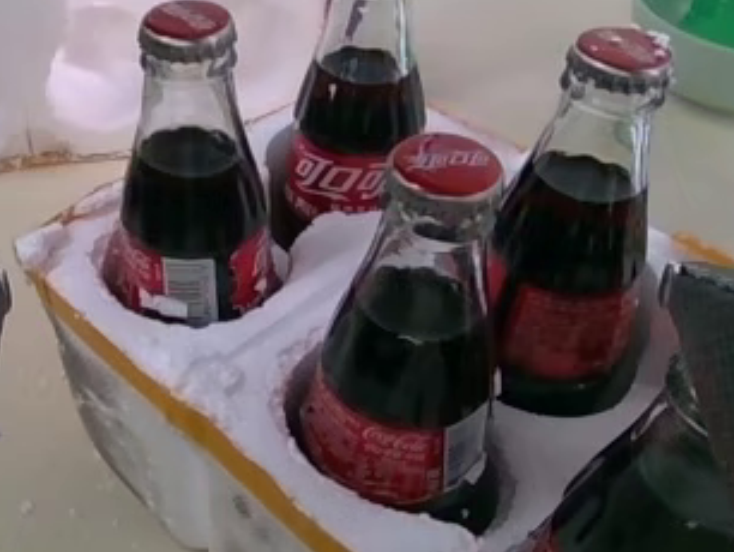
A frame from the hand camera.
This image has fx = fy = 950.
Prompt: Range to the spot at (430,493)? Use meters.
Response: 0.263 meters

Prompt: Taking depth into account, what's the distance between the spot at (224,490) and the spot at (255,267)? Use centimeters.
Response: 7.4 centimeters

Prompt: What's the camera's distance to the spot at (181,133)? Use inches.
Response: 11.0 inches

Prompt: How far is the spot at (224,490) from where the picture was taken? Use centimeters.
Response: 27.5 centimeters

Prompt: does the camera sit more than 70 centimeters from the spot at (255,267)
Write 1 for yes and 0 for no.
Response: 0

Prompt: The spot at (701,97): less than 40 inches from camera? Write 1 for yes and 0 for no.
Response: 1

